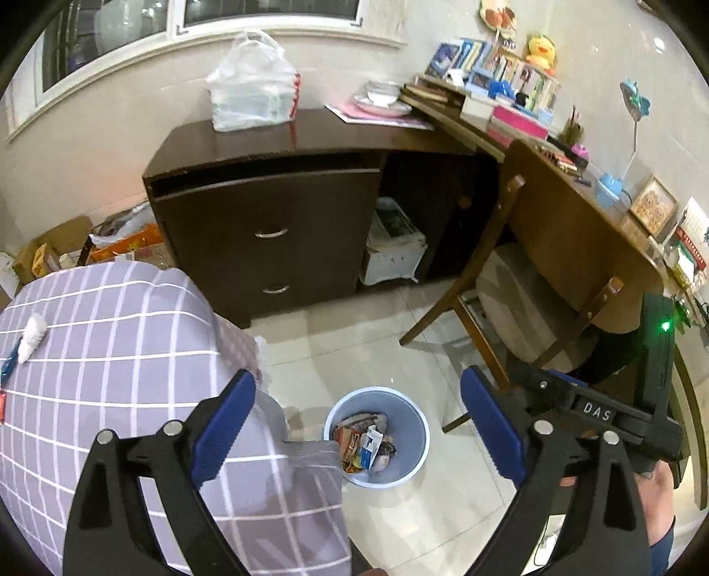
Work out whether the bin near (377,437) or point (420,271) is the more distant one.
(A) the bin near (377,437)
(B) point (420,271)
(B) point (420,271)
What's the depth of point (218,159) in this frame?
(A) 82.2 centimeters
(B) 27.2 centimeters
(C) 47.3 centimeters
(C) 47.3 centimeters
So is point (499,321) further from the camera than 39 centimeters, would you say?
(A) No
(B) Yes
(B) Yes
Please report how much more distance separates the camera from point (376,218) than from point (586,238).
(A) 73.7 centimeters
(B) 36.9 centimeters
(A) 73.7 centimeters
